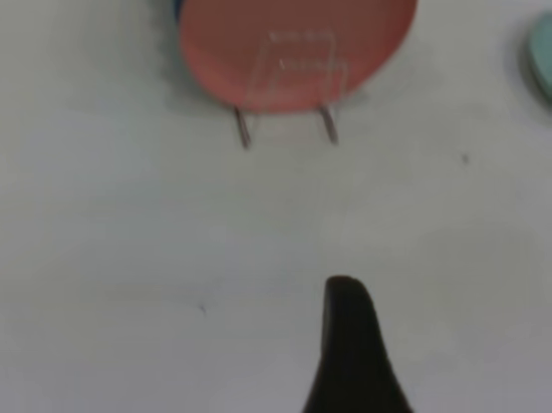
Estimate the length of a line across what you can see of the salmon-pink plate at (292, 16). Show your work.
Physical span ≈ 19.5 cm
Opposite edges: (180, 22), (410, 22)
Span in pixels = 410 - 180 = 230 px
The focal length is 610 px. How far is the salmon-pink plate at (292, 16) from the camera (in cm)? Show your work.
Depth = focal length × physical span / span in pixels = 610 × 19.5 / 230 = 51.7 cm
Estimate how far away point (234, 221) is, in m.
0.51
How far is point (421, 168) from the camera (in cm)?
56.4
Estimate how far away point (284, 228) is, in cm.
51.1
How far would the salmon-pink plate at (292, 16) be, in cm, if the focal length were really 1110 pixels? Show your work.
Depth = focal length × physical span / span in pixels = 1110 × 19.5 / 230 = 94.1 cm
